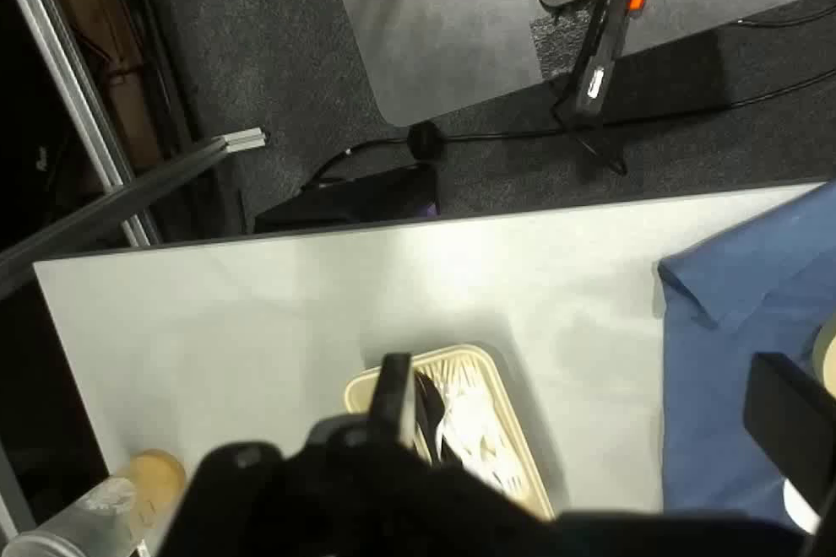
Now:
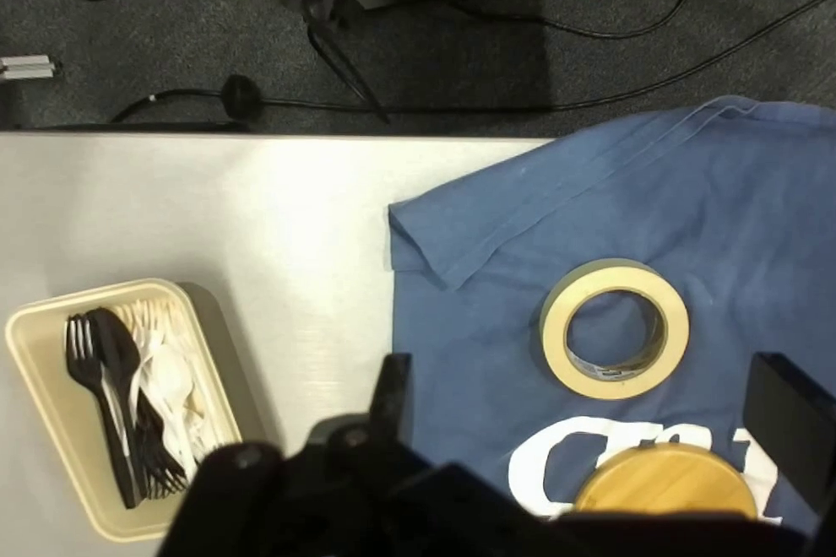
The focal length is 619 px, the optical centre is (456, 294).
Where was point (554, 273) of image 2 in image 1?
[826, 308]
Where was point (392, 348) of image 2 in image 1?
[663, 388]
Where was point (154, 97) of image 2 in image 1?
[349, 150]
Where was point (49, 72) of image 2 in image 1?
[261, 141]
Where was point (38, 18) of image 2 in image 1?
[248, 97]
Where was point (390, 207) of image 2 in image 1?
[660, 262]
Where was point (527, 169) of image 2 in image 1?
[799, 216]
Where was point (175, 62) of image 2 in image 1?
[363, 117]
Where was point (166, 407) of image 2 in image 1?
[463, 448]
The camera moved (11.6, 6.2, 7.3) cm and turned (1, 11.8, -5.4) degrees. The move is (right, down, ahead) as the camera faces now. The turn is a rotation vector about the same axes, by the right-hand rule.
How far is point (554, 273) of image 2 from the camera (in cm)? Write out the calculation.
In image 1: (826, 308)
Lens distortion: small
With the camera's turn undone = (826, 308) rotated by (-1, -11.8, 5.4) degrees = (667, 343)
Shift in x = 667 - 554 = 113 px
Pixels from centre = 667 - 456 = 211 px
Depth = (focal length · move right - pixels from centre · move ahead) / shift = (619 · 11.6 - 211 · 7.3) / 113 = (7180.4 - 1540.3) / 113 = 5640.1 / 113 = 49.9 cm
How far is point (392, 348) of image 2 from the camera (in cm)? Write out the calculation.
In image 1: (663, 388)
Lens distortion: small
With the camera's turn undone = (663, 388) rotated by (-1, -11.8, 5.4) degrees = (519, 407)
Shift in x = 519 - 392 = 127 px
Pixels from centre = 519 - 456 = 63 px
Depth = (focal length · move right - pixels from centre · move ahead) / shift = (619 · 11.6 - 63 · 7.3) / 127 = (7180.4 - 459.9) / 127 = 6720.5 / 127 = 52.9 cm
